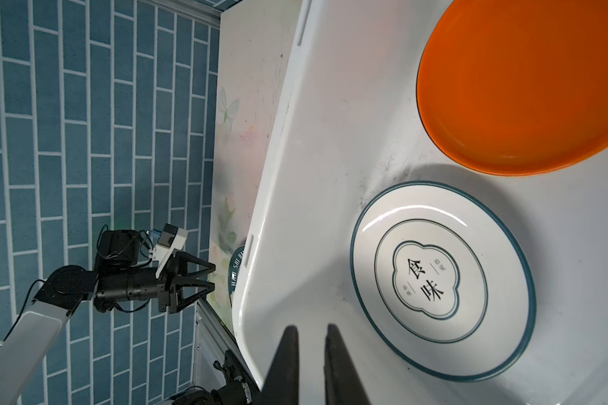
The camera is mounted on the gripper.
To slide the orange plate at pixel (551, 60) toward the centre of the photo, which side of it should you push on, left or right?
right

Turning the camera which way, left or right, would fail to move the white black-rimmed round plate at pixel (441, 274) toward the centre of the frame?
left

